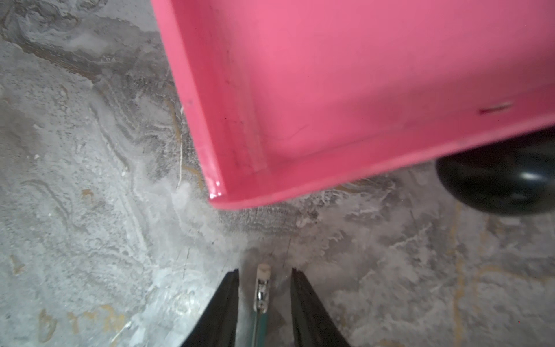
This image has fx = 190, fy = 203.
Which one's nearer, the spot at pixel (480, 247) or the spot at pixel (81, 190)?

The spot at pixel (480, 247).

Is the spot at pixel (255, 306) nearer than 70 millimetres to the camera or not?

Nope.

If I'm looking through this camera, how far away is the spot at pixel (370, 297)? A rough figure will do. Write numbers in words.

Ninety-five millimetres.

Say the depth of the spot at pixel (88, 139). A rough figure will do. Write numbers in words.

One hundred thirty-five millimetres.

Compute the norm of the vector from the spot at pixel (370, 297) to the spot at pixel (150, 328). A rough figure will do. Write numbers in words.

One hundred nineteen millimetres.

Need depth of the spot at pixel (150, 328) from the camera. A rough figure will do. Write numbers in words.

One hundred eight millimetres.

